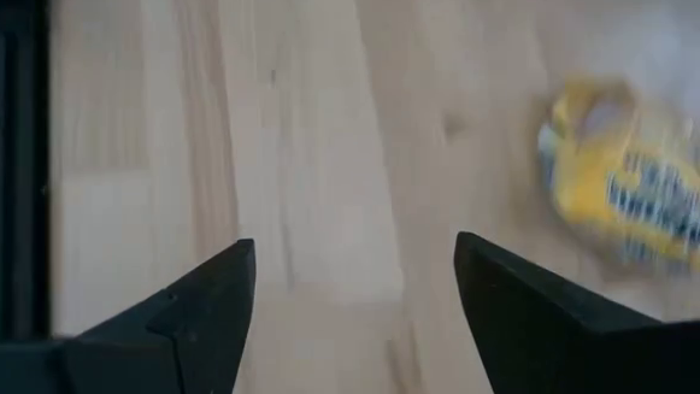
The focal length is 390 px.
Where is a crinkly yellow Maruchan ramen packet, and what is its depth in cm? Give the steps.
Location: (618, 143)
Endpoints: (619, 81), (619, 260)
Span in the image = 260 − 81 = 179 px
True span ≈ 11.7 cm
Depth = focal length × true span / span in the image = 390 × 11.7 / 179 = 25.5 cm
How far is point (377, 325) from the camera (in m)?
0.215
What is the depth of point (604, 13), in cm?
31.1
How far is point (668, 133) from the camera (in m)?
0.234
